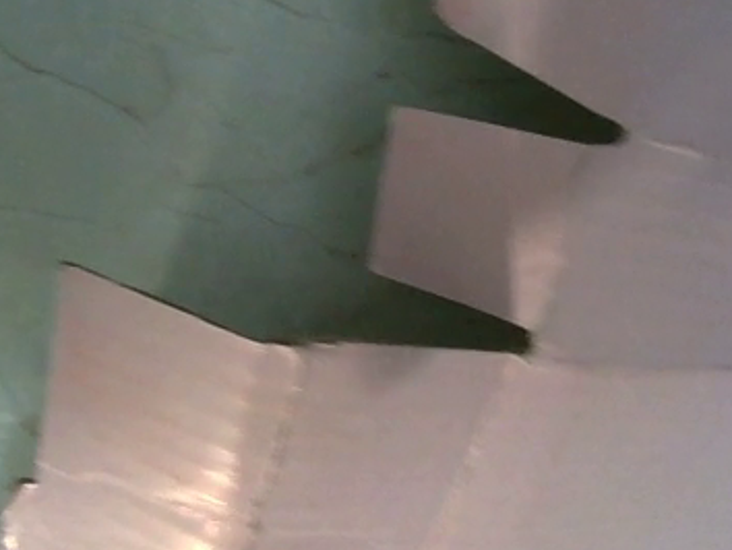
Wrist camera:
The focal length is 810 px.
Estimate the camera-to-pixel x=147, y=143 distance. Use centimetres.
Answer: approximately 11.6 cm
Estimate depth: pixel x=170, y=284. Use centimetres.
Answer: approximately 12.5 cm
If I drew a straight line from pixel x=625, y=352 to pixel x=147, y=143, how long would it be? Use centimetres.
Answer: approximately 7.6 cm
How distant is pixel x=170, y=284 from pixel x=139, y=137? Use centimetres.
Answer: approximately 2.3 cm
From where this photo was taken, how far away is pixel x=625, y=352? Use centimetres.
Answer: approximately 12.1 cm
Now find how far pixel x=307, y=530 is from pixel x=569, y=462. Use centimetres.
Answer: approximately 4.4 cm
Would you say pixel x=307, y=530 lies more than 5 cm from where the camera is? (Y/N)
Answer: Y
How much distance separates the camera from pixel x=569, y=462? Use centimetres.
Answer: approximately 12.9 cm
